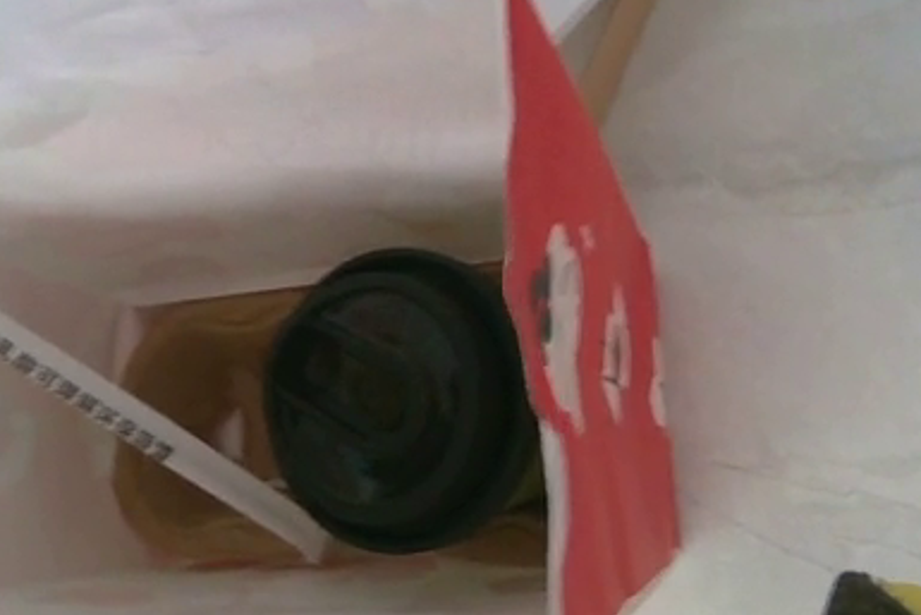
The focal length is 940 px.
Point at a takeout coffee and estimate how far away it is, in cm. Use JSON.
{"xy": [403, 400], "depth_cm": 26.0}
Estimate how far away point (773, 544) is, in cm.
34.0
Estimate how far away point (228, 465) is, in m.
0.316
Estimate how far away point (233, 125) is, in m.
0.244
